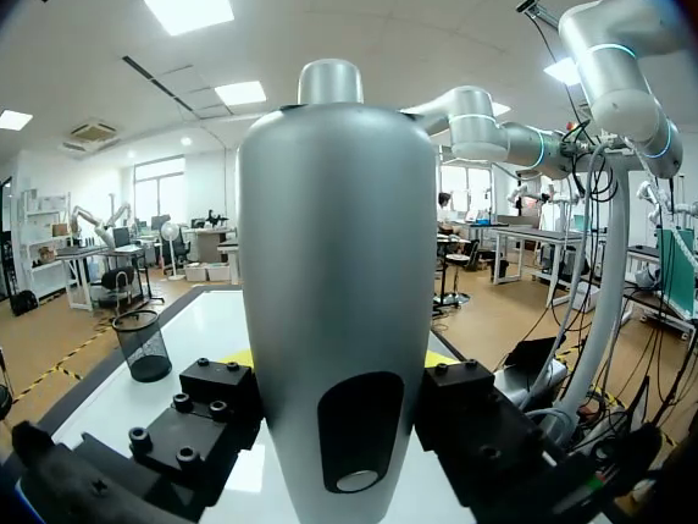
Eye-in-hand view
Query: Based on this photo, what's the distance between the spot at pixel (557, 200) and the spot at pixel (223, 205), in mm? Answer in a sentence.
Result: The straight-line distance between the spot at pixel (557, 200) and the spot at pixel (223, 205) is 5911 mm.
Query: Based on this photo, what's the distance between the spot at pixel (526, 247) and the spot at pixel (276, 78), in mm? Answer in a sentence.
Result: The straight-line distance between the spot at pixel (526, 247) and the spot at pixel (276, 78) is 5593 mm.
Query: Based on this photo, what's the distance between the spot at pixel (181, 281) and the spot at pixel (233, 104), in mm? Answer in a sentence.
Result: The straight-line distance between the spot at pixel (181, 281) and the spot at pixel (233, 104) is 2833 mm.
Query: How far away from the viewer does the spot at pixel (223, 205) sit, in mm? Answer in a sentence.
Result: Measured from the camera, the spot at pixel (223, 205) is 4870 mm away.
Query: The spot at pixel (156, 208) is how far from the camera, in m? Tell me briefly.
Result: The spot at pixel (156, 208) sits 4.646 m from the camera.
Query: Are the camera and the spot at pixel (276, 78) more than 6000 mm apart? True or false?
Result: false
